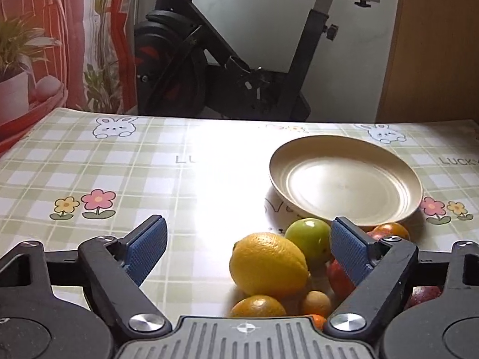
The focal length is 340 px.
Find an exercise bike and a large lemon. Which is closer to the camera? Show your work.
Exercise bike: pixel (179, 83), depth ≈ 131.2 cm
Large lemon: pixel (267, 264), depth ≈ 24.8 cm
Compare the depths: 24.8 < 131.2
Answer: large lemon
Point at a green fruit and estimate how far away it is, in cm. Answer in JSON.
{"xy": [308, 233], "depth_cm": 29.0}
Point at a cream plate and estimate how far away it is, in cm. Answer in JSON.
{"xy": [328, 178], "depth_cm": 43.2}
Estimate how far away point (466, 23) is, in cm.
59.3
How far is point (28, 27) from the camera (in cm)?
58.1
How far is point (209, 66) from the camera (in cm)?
127.5
